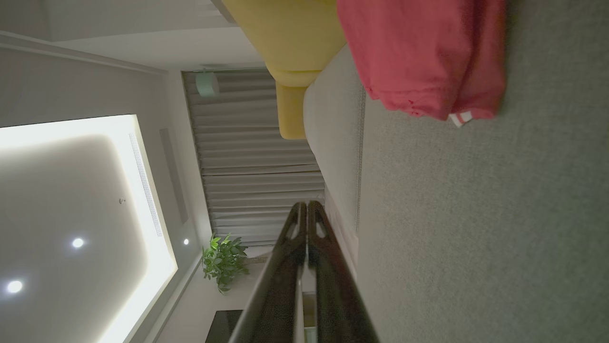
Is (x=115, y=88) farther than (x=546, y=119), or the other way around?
(x=115, y=88)

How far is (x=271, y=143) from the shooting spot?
3717 millimetres

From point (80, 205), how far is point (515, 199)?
292.6 cm

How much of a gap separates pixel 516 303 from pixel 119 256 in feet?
10.848

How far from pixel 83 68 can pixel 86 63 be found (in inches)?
2.96

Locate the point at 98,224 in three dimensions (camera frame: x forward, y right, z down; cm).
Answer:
(227.8, -206.5, 33.5)

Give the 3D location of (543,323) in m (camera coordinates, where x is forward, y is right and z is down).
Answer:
(0.106, 0.115, 0.064)

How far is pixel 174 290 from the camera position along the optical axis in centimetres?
333.0

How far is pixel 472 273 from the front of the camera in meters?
0.148

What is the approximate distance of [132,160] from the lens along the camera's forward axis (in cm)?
275.6

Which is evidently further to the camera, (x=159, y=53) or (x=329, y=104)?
(x=159, y=53)

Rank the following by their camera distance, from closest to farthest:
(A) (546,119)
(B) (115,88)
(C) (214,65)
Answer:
1. (A) (546,119)
2. (B) (115,88)
3. (C) (214,65)

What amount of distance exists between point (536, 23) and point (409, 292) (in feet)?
0.714

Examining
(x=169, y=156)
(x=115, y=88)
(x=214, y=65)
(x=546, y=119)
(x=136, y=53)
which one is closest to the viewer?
(x=546, y=119)

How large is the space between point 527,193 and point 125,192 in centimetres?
333.9

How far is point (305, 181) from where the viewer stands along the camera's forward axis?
3955 millimetres

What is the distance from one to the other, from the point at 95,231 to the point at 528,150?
3.070 m

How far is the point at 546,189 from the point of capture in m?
0.103

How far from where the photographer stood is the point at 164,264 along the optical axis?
128.95 inches

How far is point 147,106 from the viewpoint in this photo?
2942 millimetres

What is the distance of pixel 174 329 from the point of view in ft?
9.144

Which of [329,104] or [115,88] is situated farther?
[115,88]

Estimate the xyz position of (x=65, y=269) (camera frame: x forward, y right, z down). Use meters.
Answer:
(1.904, -2.039, 0.671)
